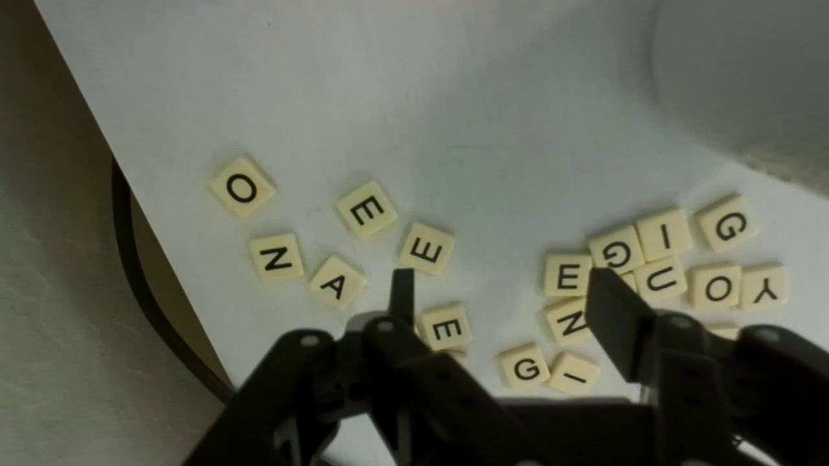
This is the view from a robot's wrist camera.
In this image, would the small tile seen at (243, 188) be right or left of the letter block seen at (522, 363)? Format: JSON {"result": "left"}
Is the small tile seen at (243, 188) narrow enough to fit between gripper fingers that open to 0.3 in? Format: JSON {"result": false}
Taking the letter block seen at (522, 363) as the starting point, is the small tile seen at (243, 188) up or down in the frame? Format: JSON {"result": "up"}
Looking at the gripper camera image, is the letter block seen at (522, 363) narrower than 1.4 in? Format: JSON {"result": true}
